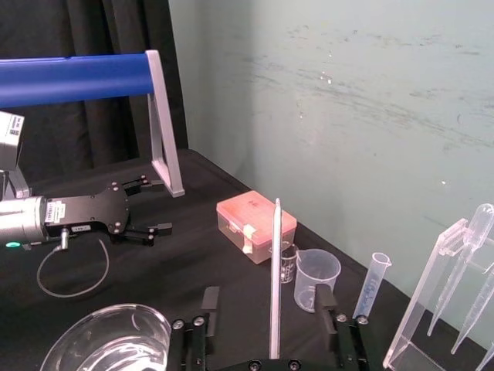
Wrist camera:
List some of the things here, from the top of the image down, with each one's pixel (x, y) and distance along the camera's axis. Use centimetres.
1. blue and white frame: [23, 82]; 46.2 cm
2. pink plastic box: [246, 219]; 49.2 cm
3. clear plastic pipette: [480, 226]; 23.5 cm
4. plastic graduated cylinder: [380, 262]; 30.3 cm
5. clear plastic beaker: [315, 267]; 41.8 cm
6. clear glass bowl: [122, 337]; 27.6 cm

